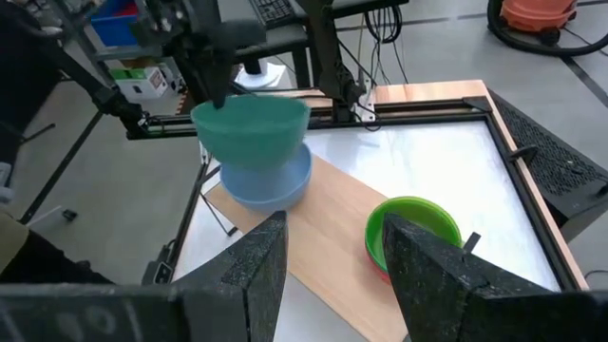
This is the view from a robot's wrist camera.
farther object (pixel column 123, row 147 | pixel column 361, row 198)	pixel column 123, row 147
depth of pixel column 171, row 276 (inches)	24.5
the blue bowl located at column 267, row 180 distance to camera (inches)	18.6
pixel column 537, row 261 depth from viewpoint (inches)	21.9
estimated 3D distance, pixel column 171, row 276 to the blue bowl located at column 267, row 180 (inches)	13.1
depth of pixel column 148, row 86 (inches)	119.4
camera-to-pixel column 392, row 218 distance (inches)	3.8
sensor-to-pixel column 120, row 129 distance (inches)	100.0
